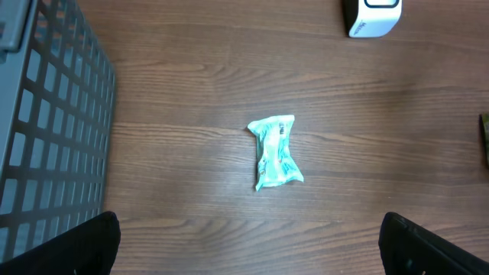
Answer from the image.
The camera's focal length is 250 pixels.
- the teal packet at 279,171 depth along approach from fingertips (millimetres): 285
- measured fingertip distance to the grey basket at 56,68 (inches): 10.2
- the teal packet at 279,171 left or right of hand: right
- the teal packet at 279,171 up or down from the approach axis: down
